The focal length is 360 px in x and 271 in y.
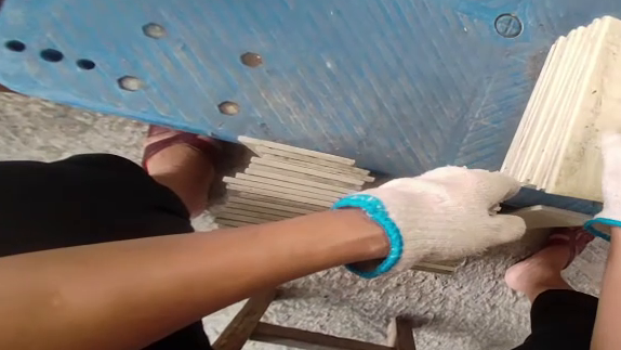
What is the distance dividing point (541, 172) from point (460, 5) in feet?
0.909

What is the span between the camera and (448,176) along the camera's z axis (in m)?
0.223

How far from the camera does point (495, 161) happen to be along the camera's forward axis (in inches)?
16.81

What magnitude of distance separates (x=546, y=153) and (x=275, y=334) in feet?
1.613

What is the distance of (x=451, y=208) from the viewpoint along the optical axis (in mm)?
199

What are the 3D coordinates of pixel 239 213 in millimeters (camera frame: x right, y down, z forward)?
(-63, 49, 430)

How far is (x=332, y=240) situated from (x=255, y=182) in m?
0.242

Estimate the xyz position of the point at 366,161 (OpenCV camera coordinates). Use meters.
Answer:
(0.061, -0.020, 0.444)

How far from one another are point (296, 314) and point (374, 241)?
58.0cm

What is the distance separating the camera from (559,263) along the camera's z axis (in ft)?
1.819

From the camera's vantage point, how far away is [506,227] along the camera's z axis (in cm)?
22.0

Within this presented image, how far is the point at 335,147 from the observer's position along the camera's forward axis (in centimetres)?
44.3

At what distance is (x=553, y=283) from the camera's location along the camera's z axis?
1.727ft

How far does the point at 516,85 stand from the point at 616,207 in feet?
0.849

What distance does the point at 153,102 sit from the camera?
0.460 metres

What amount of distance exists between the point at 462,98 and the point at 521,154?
116 millimetres

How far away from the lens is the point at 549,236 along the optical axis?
58.9 centimetres

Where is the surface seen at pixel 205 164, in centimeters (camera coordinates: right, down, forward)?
(-13.0, -1.9, 61.3)
